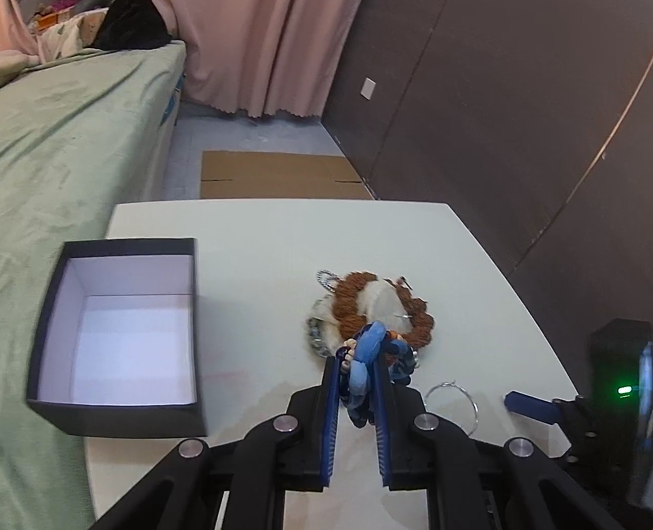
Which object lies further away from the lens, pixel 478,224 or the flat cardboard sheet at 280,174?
the flat cardboard sheet at 280,174

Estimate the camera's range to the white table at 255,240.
29.9 centimetres

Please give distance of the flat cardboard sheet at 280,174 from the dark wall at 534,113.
95.6 centimetres

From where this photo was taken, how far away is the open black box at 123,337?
19.3 centimetres

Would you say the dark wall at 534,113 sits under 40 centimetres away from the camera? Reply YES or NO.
NO

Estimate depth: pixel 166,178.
106.8 centimetres

